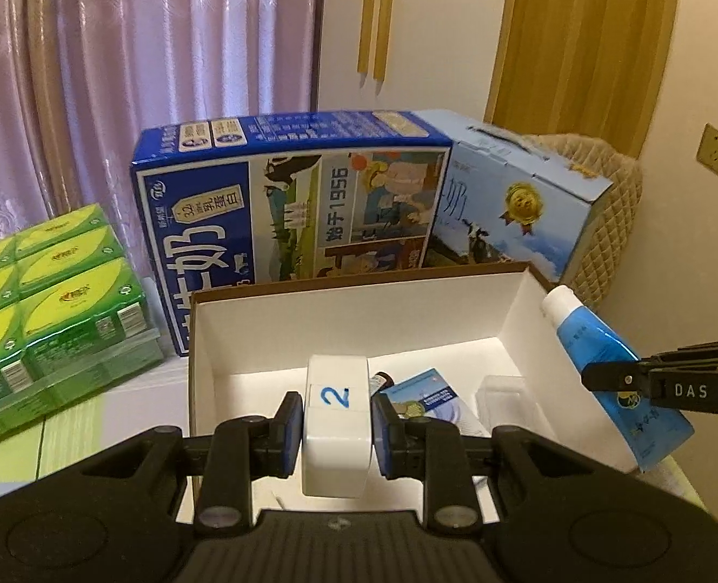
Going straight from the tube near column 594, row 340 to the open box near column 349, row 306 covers 21.9cm.
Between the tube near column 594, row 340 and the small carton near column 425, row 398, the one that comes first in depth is the tube.
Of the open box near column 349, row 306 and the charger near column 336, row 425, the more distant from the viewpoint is the open box.
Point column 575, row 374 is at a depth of 35.1cm.
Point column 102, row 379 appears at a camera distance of 34.1cm.
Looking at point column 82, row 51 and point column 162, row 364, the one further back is point column 82, row 51.
